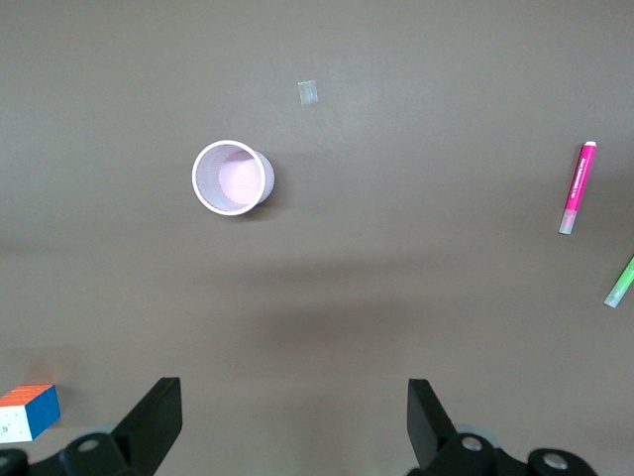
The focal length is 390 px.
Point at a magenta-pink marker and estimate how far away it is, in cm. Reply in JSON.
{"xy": [586, 158], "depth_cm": 52.2}
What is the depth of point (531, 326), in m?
0.582
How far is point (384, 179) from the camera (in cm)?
54.5
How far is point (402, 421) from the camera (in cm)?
62.2
